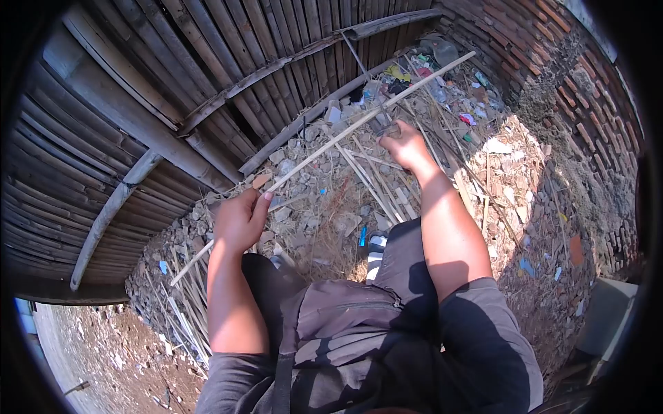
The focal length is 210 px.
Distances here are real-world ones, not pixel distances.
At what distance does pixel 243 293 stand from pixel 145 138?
48.3 centimetres

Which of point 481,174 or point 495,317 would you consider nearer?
point 495,317

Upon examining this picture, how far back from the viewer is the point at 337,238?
75.1 cm

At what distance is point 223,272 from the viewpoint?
0.292 meters

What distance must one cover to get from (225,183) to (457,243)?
0.753m

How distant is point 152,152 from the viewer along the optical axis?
0.430 m

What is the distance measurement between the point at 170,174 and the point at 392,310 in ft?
2.464

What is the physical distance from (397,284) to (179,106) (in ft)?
2.230

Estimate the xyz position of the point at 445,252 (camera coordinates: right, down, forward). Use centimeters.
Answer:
(18.8, 7.8, 30.0)

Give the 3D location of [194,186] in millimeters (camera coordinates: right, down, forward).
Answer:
(-504, -67, 681)

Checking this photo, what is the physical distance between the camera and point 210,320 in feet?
0.924

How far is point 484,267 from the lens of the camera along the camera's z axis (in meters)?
0.268

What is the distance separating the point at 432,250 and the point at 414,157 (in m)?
0.166

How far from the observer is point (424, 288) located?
1.152 ft

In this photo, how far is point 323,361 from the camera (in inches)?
10.80

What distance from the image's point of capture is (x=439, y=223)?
1.042 ft

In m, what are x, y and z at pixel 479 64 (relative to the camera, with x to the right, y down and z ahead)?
(0.904, -0.837, 0.812)

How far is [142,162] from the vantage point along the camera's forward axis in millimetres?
420

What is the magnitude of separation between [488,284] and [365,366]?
0.220 metres

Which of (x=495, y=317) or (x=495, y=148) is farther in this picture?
(x=495, y=148)
